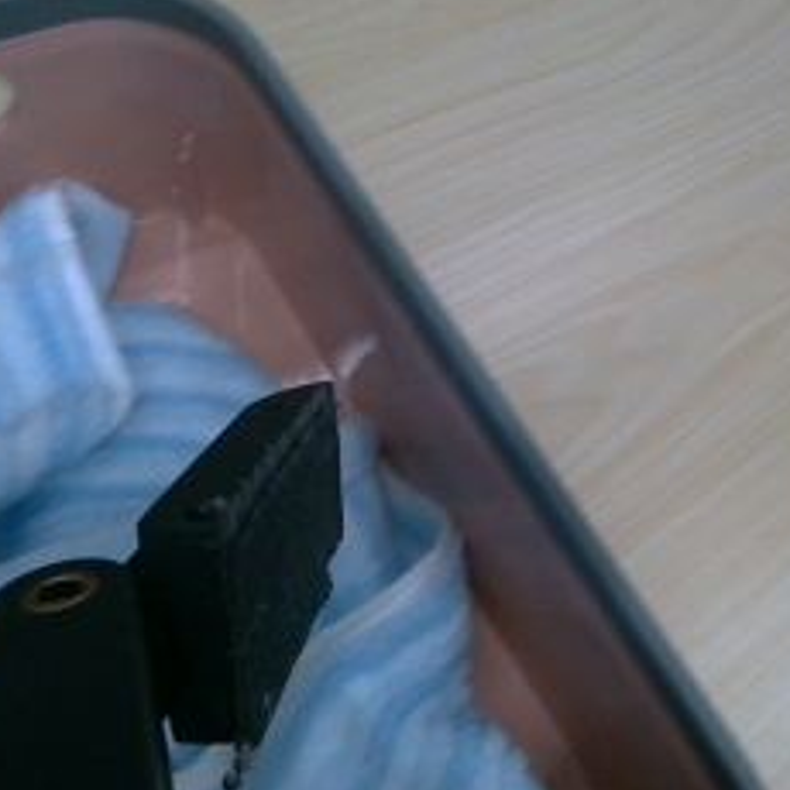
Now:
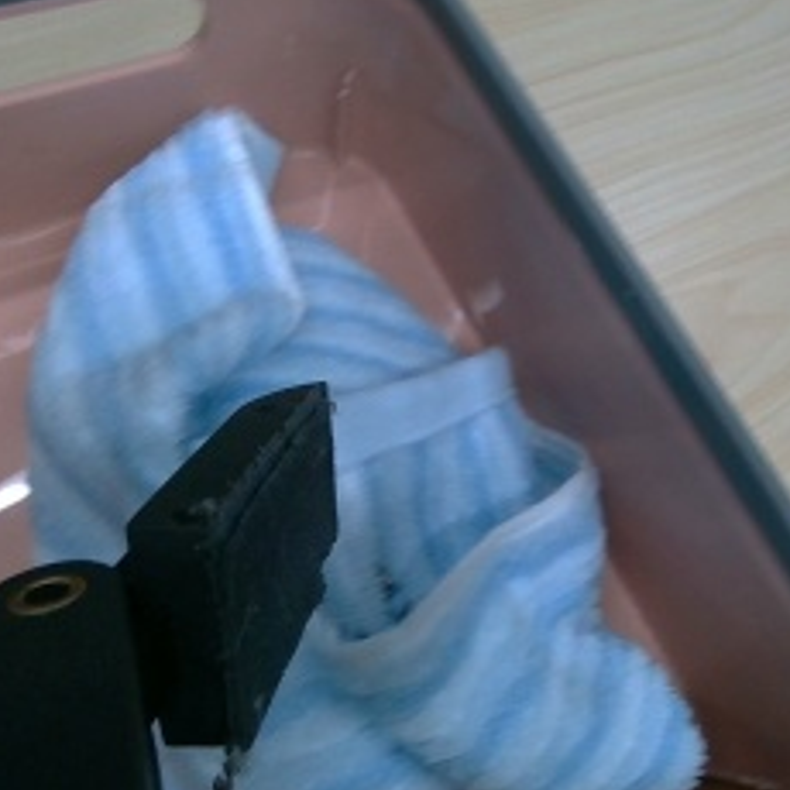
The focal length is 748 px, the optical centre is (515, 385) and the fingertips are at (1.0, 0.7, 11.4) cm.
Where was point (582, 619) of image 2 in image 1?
[442, 704]
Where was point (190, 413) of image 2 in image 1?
out of view
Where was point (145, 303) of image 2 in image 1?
out of view
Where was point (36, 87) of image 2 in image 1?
out of view
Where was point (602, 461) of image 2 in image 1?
[467, 527]
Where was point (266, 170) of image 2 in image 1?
[108, 242]
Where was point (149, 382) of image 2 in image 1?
out of view
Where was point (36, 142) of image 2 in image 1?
out of view
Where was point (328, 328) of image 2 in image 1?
[165, 413]
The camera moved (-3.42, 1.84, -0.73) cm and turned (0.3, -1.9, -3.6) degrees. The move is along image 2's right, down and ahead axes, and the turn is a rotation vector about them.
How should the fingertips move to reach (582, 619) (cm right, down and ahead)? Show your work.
Match in image 1: (442, 704)
Lens distortion: small
Corrected for the turn = (442, 704) rotated by (-0.3, 1.9, 3.6) degrees = (447, 703)
Shift in x = 447 − 582 = -135 px
Pixels from centre = 447 − 515 = -68 px
Depth = (focal length × move right − pixels from centre × move ahead) ÷ shift = (748 × (-3.42) − (-68) × (-0.73)) ÷ (-135) = (-2558.16 − 49.64) ÷ (-135) = -2607.8 ÷ (-135) = 19.3 cm
Right of the camera = (x − centre x) × depth ÷ focal length = (582 − 515) × 19.3 ÷ 748 = 1.7 cm
Down from the camera = (y − centre y) × depth ÷ focal length = (619 − 385) × 19.3 ÷ 748 = 6.0 cm
Offset = (right, down, depth) − fingertips = (1.7, 6.0, 19.3) − (1.0, 0.7, 11.4) = (0.7, 5.3, 7.9) cm
Would closing now pinch that exact spot? no
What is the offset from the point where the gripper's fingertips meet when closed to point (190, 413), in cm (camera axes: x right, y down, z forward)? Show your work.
Match in image 1: out of view, so can't triangulate
Estimated depth ≈ 14.9 cm
Right of the camera = (x − centre x) × depth ÷ focal length = (190 − 515) × 14.9 ÷ 748 = -6.5 cm
Down from the camera = (y − centre y) × depth ÷ focal length = (413 − 385) × 14.9 ÷ 748 = 0.6 cm
Offset = (right, down, depth) − fingertips = (-6.5, 0.6, 14.9) − (1.0, 0.7, 11.4) = (-7.5, -0.1, 3.5) cm
Would closing now pinch that exact spot? no
